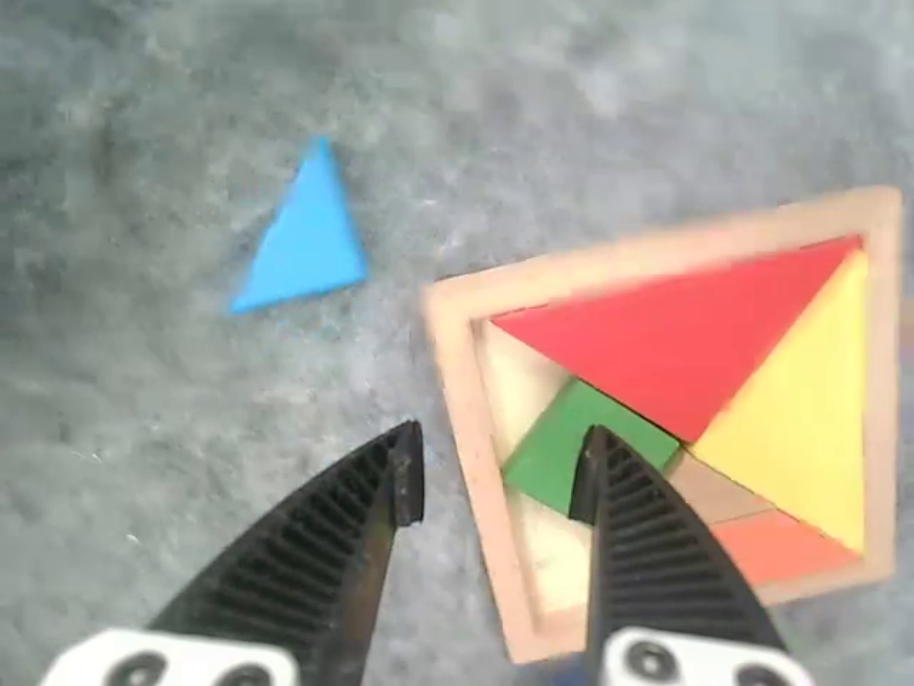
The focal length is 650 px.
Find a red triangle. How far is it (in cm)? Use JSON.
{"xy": [671, 343], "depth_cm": 17.1}
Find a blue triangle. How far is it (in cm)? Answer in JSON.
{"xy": [309, 253], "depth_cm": 16.4}
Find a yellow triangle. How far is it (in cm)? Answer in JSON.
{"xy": [789, 436], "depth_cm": 18.6}
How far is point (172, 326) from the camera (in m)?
0.174
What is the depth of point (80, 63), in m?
0.153
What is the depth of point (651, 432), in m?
0.179
